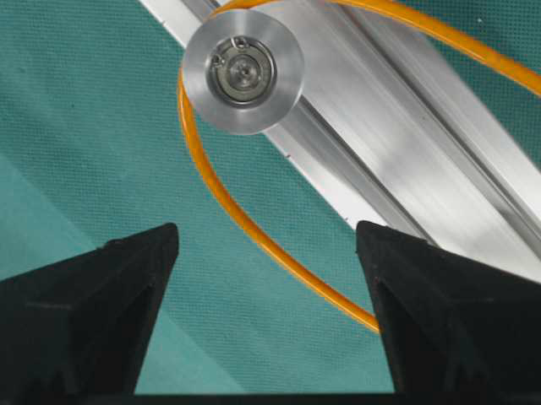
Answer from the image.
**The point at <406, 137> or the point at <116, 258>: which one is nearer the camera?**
The point at <116, 258>.

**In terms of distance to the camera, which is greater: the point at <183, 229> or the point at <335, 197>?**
The point at <183, 229>.

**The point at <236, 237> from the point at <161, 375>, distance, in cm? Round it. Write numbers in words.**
Eight centimetres.

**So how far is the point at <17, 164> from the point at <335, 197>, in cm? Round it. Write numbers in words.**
Fourteen centimetres.

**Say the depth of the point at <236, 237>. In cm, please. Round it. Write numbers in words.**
Twenty-three centimetres.

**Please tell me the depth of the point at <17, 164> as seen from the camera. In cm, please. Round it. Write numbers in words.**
Twenty-three centimetres.

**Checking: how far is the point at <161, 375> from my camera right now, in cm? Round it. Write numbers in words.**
Twenty-six centimetres.

